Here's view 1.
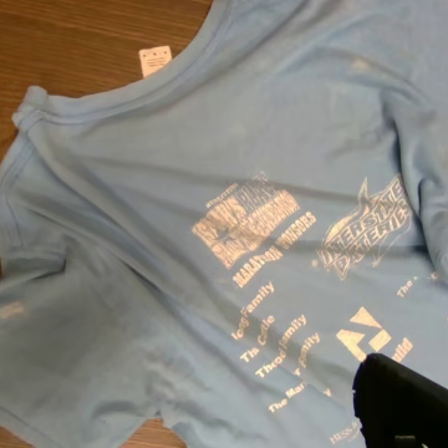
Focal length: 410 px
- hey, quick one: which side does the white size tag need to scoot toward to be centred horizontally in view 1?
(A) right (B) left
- A
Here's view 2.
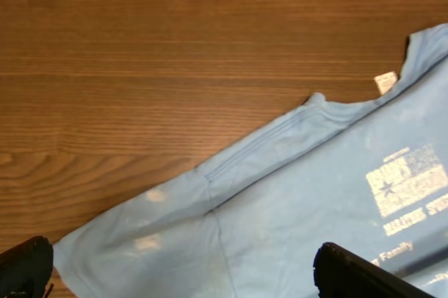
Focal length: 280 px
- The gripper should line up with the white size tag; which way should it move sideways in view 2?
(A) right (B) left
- A
